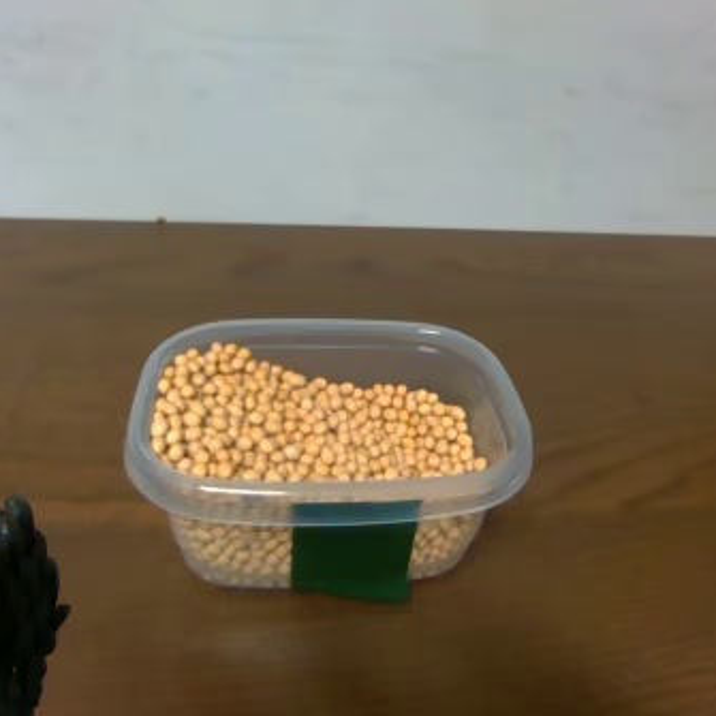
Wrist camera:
[request] How far left/right must the TCP travel to sit in line with the green tape strip near <351, 552>? Measure in mm.
[reply] Should be 13 mm left.
